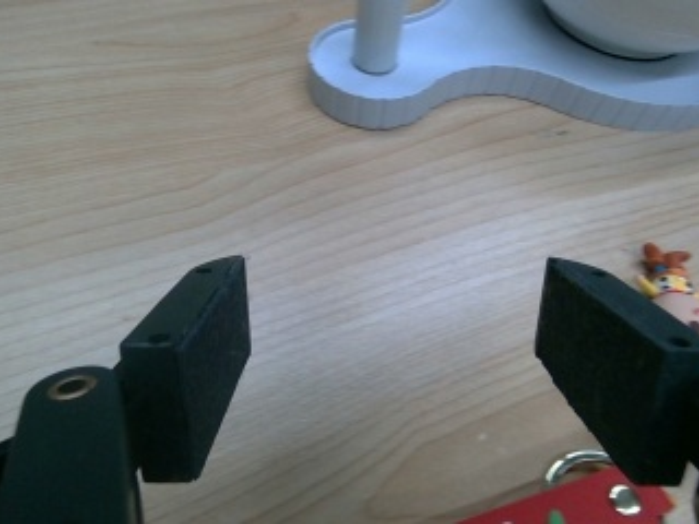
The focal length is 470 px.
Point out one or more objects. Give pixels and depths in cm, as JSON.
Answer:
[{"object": "red tag", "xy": [588, 503], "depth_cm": 12.5}, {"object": "small orange-pink figure charm", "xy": [684, 298], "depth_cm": 15.6}]

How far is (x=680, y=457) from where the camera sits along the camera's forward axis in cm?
6.8

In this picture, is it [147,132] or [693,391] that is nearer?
[693,391]

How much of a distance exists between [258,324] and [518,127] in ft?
0.48

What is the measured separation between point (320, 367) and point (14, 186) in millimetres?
132

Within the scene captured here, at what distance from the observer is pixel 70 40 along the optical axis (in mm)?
217

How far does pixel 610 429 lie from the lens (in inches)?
2.94

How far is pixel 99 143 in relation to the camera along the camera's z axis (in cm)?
18.7

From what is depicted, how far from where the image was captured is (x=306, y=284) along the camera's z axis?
0.16m

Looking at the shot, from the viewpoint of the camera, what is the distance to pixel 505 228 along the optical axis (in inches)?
7.23

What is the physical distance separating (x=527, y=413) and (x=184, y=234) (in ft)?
0.42

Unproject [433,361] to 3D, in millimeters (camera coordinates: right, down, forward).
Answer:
(27, 32, 153)

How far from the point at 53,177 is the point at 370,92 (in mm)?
127

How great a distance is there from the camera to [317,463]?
0.13 m

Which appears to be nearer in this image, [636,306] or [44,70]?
[636,306]

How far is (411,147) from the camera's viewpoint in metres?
0.20

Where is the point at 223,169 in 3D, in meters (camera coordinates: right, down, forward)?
(-0.049, -0.036, 0.186)

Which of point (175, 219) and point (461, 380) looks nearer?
point (461, 380)
